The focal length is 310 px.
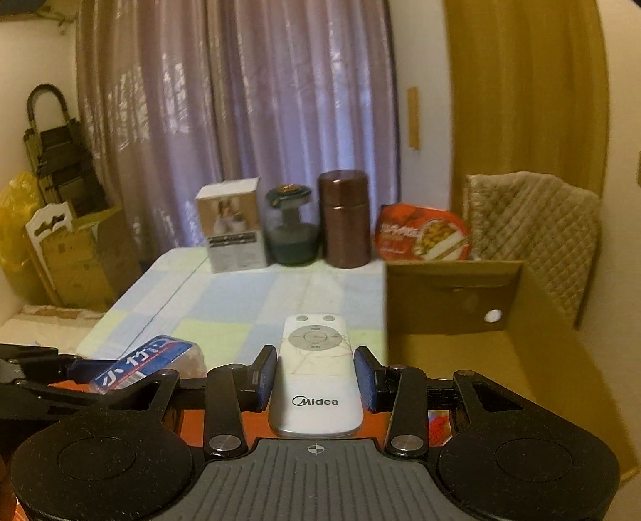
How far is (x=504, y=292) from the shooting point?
0.400 m

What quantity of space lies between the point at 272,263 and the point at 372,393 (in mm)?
624

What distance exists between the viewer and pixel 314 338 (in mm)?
147

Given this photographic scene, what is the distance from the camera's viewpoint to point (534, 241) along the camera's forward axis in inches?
24.72

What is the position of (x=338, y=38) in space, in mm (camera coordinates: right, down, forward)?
(88, -1013, 1158)

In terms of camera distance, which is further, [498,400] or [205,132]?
[205,132]

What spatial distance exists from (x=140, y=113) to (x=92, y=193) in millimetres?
630

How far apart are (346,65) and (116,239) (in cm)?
127.3

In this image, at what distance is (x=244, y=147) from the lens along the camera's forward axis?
57.23 inches

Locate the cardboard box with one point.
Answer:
(449, 298)

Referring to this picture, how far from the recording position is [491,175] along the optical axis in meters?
0.634

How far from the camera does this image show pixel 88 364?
0.544 ft

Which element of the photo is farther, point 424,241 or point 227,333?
point 424,241

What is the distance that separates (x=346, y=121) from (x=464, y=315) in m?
1.162

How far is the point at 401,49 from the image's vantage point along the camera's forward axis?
39.51 inches

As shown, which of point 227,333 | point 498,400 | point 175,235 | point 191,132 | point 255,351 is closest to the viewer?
point 498,400

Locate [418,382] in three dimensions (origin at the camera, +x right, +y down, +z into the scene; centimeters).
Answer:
(2.9, 3.5, 8.2)

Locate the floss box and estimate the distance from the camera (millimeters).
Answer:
[146,361], 181 millimeters

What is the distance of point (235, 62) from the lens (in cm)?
124.9

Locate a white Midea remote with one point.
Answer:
[316,378]
